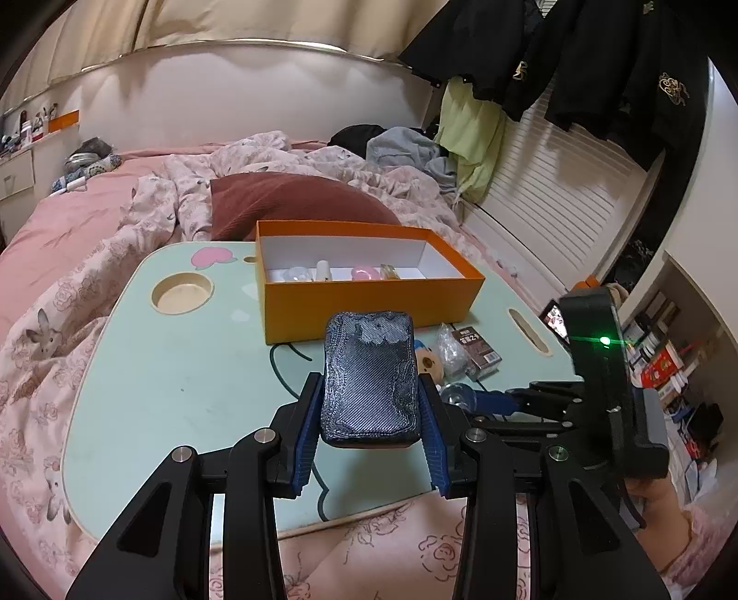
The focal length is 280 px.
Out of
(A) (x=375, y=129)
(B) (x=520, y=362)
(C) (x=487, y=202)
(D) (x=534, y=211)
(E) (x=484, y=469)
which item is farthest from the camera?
(A) (x=375, y=129)

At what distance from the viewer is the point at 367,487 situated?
0.168 meters

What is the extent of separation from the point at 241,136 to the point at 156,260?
1.109 meters

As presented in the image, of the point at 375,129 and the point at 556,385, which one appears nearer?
the point at 556,385

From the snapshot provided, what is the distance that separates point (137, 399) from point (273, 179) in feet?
1.281

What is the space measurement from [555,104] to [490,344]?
0.754 m

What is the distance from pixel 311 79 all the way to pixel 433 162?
0.697 m

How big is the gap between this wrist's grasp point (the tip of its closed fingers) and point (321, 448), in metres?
0.090

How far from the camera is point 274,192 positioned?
38.4cm

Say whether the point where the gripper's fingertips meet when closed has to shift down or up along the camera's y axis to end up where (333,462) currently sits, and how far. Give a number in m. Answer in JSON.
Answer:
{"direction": "down", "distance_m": 0.072}

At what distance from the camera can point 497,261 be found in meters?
0.919

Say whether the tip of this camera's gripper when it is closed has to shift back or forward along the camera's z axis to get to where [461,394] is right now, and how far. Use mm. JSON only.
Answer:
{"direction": "forward", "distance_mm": 86}

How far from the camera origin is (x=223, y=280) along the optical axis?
300mm

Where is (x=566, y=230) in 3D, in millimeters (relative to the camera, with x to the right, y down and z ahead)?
(604, -241, 681)

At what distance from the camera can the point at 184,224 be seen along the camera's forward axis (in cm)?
50.8

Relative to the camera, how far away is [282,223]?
30.3 cm

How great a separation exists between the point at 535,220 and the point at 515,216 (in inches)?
3.52

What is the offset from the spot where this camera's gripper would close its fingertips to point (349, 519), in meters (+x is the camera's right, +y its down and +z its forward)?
(-0.011, 0.100, 0.014)

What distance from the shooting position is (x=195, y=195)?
56.6 cm

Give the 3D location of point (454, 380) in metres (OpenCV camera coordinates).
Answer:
(0.086, 0.070, 0.264)

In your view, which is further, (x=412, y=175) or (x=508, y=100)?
(x=412, y=175)

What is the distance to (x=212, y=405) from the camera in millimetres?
186

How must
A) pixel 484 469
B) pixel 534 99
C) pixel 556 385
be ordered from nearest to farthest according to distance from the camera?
pixel 484 469, pixel 556 385, pixel 534 99

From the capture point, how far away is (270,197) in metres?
0.379

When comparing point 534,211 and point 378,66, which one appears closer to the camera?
point 534,211

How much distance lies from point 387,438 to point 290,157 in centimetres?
63.1

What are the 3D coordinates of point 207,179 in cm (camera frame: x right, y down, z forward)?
(-47.0, -38.4, 67.7)
